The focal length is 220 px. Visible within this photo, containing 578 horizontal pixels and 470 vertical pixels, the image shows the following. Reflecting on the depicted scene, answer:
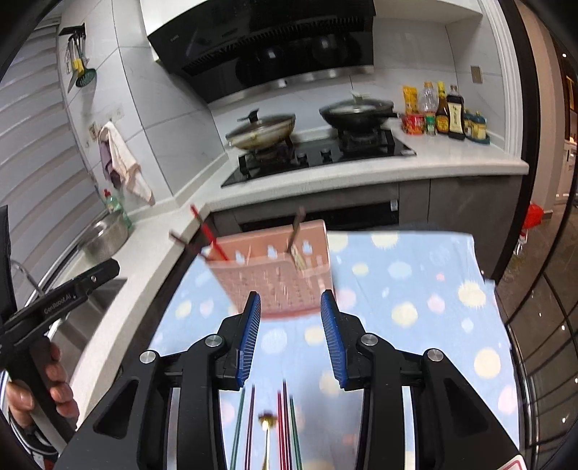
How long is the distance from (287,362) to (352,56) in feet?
3.843

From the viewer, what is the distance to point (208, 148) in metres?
1.063

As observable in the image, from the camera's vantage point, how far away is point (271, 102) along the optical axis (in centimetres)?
103.2

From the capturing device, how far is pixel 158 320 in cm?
49.0

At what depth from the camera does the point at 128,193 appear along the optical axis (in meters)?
0.787

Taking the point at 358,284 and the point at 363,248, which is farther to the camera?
the point at 363,248

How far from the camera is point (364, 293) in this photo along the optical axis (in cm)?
38.3

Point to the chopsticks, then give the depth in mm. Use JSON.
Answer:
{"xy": [286, 427], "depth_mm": 232}

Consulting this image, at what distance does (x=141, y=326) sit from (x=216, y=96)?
43.39 inches

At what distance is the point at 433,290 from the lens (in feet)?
1.120

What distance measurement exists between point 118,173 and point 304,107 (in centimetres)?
95.1

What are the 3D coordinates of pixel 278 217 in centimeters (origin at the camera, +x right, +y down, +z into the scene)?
(-4.3, -9.2, 79.9)

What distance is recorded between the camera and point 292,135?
3.683 ft

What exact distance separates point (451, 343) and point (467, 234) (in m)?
0.709

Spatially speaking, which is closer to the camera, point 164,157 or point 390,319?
point 390,319

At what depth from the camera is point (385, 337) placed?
30.7cm

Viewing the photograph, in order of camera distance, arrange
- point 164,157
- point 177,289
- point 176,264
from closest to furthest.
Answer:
point 177,289, point 176,264, point 164,157

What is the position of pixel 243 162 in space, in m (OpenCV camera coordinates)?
(-0.206, -0.353, 0.919)
